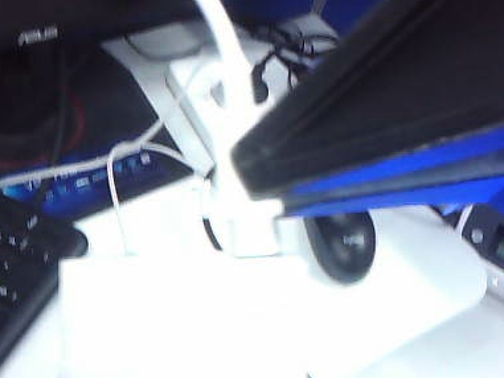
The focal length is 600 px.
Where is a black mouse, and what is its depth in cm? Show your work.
Position in the image: (343, 239)
Opposite edges: (313, 252), (375, 245)
Size in pixels = √((375 − 313)² + (252 − 245)²) = 62 px
Actual size ≈ 5.6 cm
Distance from the camera = focal length × actual size / size in pixels = 600 × 5.6 / 62 = 54.2 cm
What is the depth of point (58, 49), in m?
0.48
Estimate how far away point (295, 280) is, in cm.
9.2
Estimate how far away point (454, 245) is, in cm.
61.1
